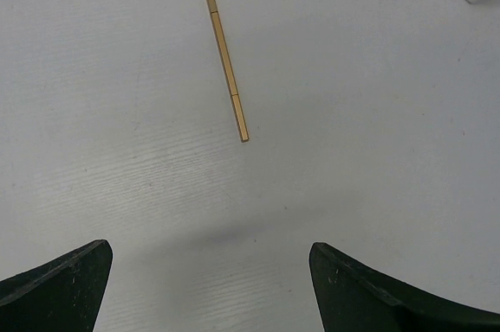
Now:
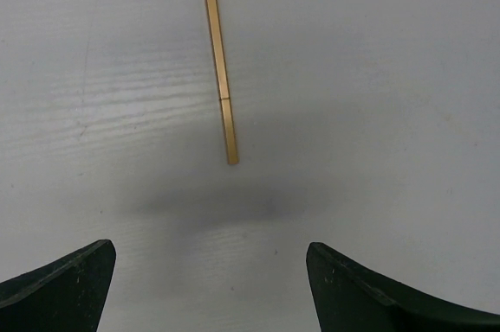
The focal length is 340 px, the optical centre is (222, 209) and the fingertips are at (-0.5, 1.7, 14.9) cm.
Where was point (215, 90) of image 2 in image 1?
[227, 90]
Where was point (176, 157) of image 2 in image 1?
[203, 140]
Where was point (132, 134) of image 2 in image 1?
[170, 126]
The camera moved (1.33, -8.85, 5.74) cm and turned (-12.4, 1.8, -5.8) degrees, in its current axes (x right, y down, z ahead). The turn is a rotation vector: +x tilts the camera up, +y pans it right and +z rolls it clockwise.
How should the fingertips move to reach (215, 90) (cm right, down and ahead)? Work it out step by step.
In image 1: (227, 90)
Lens distortion: small
With the camera's turn undone = (227, 90) rotated by (12.4, -1.8, 5.8) degrees = (234, 0)
Parallax in y = 0 - 90 = -90 px
Pixels from centre = 0 - 209 = -209 px
Depth = (focal length * move down - pixels from centre * move ahead) / parallax = (340 * (-8.85) - (-209) * 5.74) / (-90) = (-3009 - (-1199.66)) / (-90) = -1809.34 / (-90) = 20.1 cm
Right of the camera = (x - centre x) * depth / focal length = (215 - 222) * 20.1 / 340 = -0.4 cm
Down from the camera = (y - centre y) * depth / focal length = (90 - 209) * 20.1 / 340 = -7.0 cm
Offset = (right, down, depth) - fingertips = (-0.4, -7.0, 20.1) - (-0.5, 1.7, 14.9) = (0.1, -8.7, 5.2) cm
Between the fingers? no
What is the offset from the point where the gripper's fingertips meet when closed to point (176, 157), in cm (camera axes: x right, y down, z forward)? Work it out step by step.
In image 1: (203, 140)
Lens distortion: small
With the camera's turn undone = (203, 140) rotated by (12.4, -1.8, 5.8) degrees = (202, 56)
Parallax in y = 56 - 157 = -101 px
Pixels from centre = 56 - 209 = -153 px
Depth = (focal length * move down - pixels from centre * move ahead) / parallax = (340 * (-8.85) - (-153) * 5.74) / (-101) = (-3009 - (-878.22)) / (-101) = -2130.78 / (-101) = 21.1 cm
Right of the camera = (x - centre x) * depth / focal length = (176 - 222) * 21.1 / 340 = -2.9 cm
Down from the camera = (y - centre y) * depth / focal length = (157 - 209) * 21.1 / 340 = -3.2 cm
Offset = (right, down, depth) - fingertips = (-2.9, -3.2, 21.1) - (-0.5, 1.7, 14.9) = (-2.4, -4.9, 6.2) cm
Between the fingers? no
